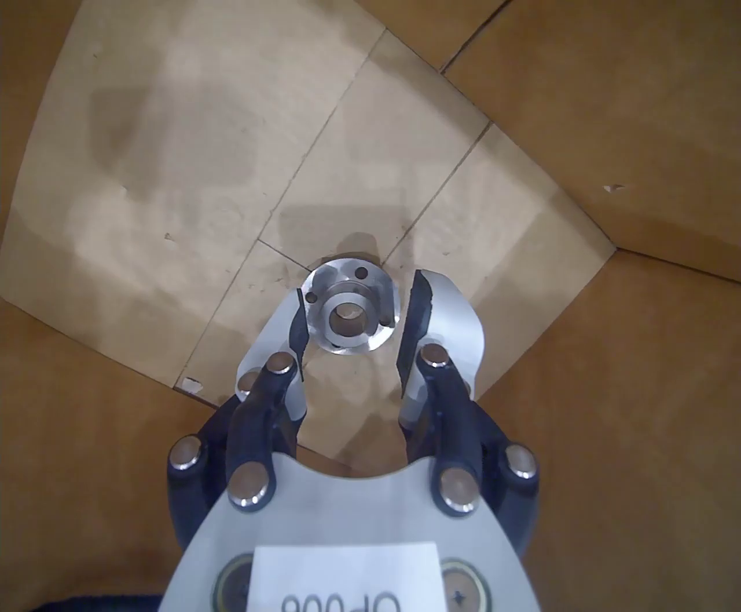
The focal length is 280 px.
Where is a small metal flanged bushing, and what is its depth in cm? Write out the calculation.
Pixel: (351, 300)
Endpoints: (344, 258), (360, 353)
Apparent size = sqrt((360 - 344)**2 + (353 - 258)**2) = 96 px
Real size ~ 5.5 cm
Distance from the camera = focal length * real size / apparent size = 280 * 5.5 / 96 = 16.0 cm
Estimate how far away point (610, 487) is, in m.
0.104
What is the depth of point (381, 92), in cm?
12.0
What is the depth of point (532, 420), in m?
0.150
